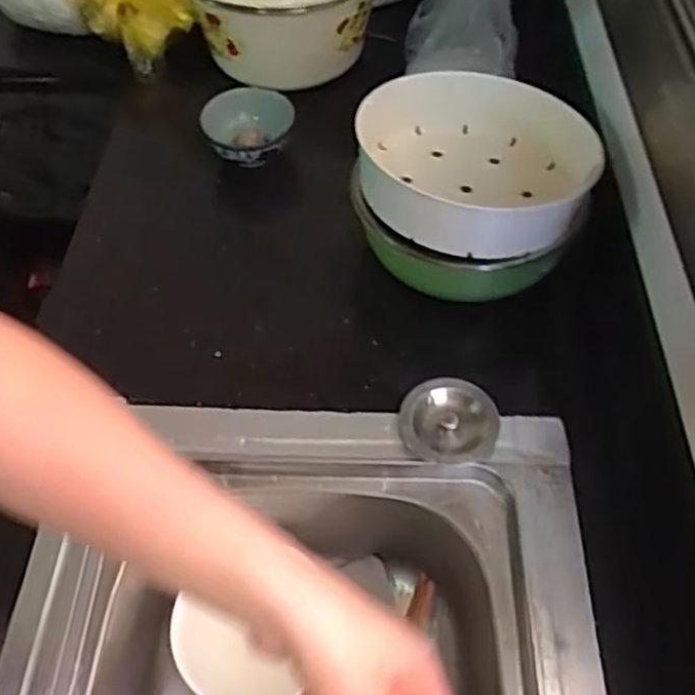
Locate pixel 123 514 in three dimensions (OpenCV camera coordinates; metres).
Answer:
(-0.104, 0.078, 0.338)

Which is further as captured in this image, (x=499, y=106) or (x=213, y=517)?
(x=499, y=106)

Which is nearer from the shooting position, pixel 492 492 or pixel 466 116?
pixel 492 492

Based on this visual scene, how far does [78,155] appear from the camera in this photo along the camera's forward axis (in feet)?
3.658

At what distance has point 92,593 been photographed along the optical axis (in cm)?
55.7

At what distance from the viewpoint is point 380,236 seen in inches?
26.76

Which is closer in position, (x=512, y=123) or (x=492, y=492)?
(x=492, y=492)

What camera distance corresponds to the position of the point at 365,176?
2.067 feet

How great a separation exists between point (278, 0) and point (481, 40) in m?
0.238

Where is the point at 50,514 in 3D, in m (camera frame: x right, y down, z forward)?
(-0.143, 0.080, 0.348)

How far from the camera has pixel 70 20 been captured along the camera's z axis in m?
0.923

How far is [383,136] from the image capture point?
736 millimetres

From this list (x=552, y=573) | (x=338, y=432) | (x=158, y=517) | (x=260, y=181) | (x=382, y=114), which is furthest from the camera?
(x=260, y=181)

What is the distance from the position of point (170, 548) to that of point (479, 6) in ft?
2.205

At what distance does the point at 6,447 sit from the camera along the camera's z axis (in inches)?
13.22

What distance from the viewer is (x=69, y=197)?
46.86 inches

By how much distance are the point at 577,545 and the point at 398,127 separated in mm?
446

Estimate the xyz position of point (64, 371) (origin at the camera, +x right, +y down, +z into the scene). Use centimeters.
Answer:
(-14.0, 1.2, 35.6)

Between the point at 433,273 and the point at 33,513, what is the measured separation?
42.5 centimetres

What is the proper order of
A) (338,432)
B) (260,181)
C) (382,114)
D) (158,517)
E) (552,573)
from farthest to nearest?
(260,181)
(382,114)
(338,432)
(552,573)
(158,517)

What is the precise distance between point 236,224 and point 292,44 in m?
0.240

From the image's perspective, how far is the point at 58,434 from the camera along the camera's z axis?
340 mm

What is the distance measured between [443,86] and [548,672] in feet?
1.809
